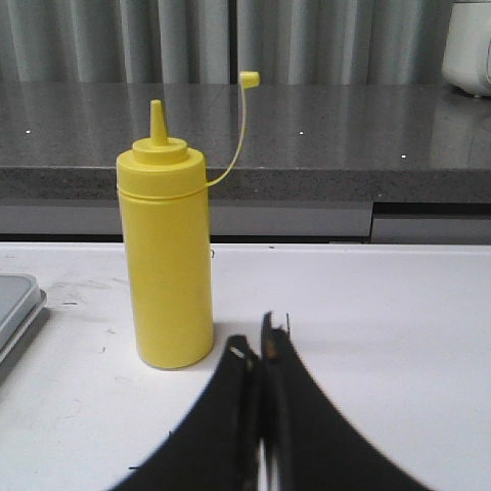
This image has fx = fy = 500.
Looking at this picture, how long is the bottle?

about 200 millimetres

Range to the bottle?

about 329 millimetres

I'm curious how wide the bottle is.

about 59 millimetres

